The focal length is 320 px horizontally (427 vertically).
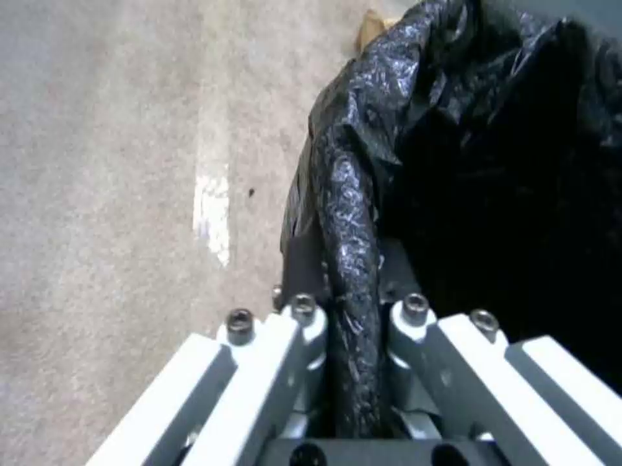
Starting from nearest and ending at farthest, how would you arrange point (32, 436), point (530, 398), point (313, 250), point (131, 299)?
point (530, 398) < point (313, 250) < point (32, 436) < point (131, 299)

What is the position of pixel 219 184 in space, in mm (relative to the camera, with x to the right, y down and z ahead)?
(-125, -47, 430)

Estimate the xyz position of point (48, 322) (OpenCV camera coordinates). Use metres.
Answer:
(-0.266, 0.070, 0.317)

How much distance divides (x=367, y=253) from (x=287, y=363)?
0.130 feet

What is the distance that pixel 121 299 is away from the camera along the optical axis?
0.342 meters

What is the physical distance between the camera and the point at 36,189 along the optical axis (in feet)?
1.216

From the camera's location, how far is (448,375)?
0.257ft

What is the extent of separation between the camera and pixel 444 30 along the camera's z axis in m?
0.144

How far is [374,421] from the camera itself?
89 mm

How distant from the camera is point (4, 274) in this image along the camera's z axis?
325 mm

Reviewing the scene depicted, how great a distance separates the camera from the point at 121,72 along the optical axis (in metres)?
0.476

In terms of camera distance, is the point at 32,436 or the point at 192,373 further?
the point at 32,436

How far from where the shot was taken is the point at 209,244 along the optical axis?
391mm

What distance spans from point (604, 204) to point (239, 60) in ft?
1.705

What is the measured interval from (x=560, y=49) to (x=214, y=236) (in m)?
0.352

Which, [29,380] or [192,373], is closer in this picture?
[192,373]

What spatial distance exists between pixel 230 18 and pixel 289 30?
0.370 ft

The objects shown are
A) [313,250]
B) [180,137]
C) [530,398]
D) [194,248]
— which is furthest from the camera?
[180,137]

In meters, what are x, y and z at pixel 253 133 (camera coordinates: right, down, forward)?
(-0.088, -0.111, 0.483)

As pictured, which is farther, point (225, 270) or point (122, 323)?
point (225, 270)

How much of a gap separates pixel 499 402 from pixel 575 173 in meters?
0.149

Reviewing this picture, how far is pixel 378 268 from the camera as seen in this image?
10.5 cm
